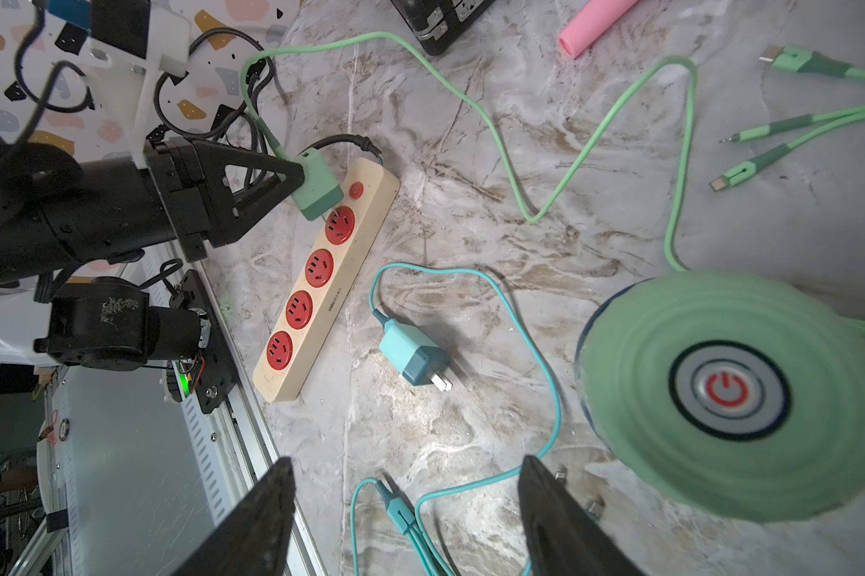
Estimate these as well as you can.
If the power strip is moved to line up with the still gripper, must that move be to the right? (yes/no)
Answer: yes
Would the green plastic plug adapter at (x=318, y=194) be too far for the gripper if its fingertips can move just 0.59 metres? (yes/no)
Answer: no
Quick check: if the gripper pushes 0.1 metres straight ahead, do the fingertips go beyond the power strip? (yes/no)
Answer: no
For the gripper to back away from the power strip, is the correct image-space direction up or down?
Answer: down
